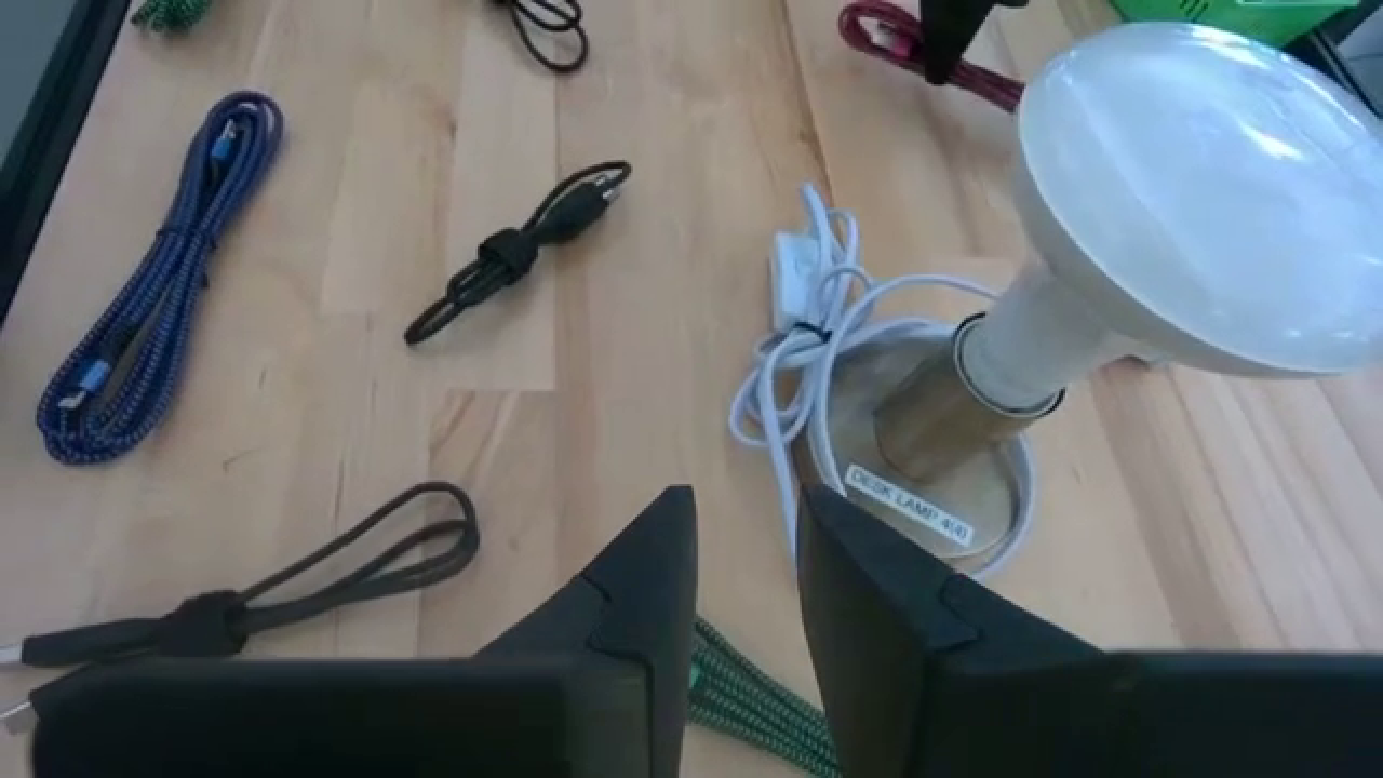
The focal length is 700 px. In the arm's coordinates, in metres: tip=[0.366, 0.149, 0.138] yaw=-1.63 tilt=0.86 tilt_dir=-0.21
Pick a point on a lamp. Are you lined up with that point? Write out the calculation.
Lamp: at (1124, 240)
Spot straight below the gripper: (643, 652)
Error right in the picture: about 0.075 m
Error up in the picture: about 0.057 m
Picture right, in the arm's axes = (cos(yaw), sin(yaw)) = (cos(-1.63), sin(-1.63)) = (-0.059, -0.998)
Picture up, in the arm's axes = (-sin(yaw), cos(yaw)) = (0.998, -0.059)
Move = error right * picture right + error up * picture up = 0.075 * (-0.059, -0.998) + 0.057 * (0.998, -0.059) = (0.052, -0.078) m
Target = tip + move = (0.366, 0.149) + (0.052, -0.078) = (0.418, 0.071) m
Distance to move = sqrt(0.052^2 + (-0.078)^2) = 0.094 m
Lined up (within 0.02 m)? 0.094 >= 0.02, so no
